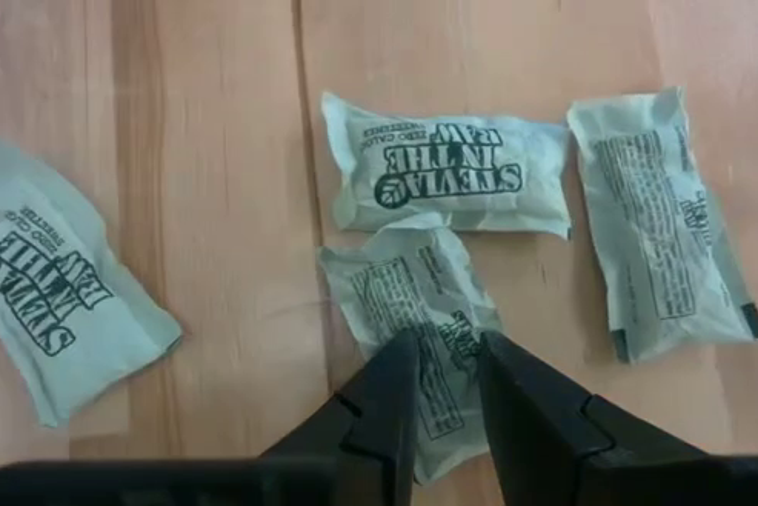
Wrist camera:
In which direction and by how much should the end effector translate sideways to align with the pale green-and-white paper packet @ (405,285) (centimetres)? Just about 1 cm left.
